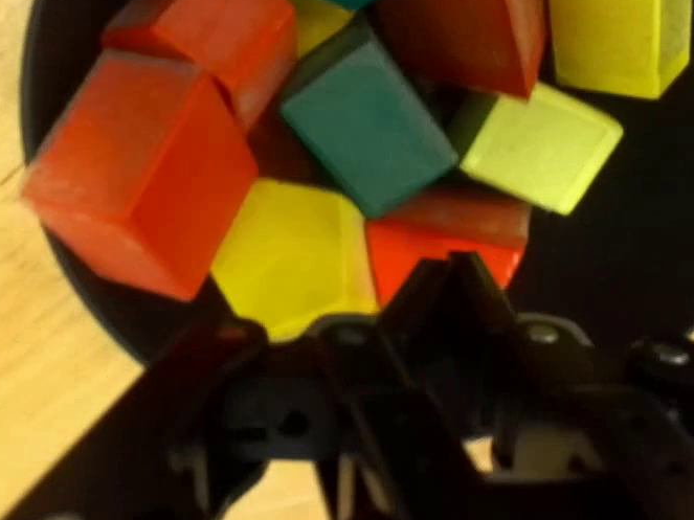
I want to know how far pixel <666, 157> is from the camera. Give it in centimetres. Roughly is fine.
21 centimetres

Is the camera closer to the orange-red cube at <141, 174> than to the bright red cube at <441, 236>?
yes

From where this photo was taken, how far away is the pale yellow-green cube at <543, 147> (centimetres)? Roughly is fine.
20 centimetres

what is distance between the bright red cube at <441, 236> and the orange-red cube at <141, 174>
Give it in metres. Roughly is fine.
0.08 metres

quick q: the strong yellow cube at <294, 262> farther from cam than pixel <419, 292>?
yes

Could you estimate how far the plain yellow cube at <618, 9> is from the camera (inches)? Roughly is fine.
7 inches

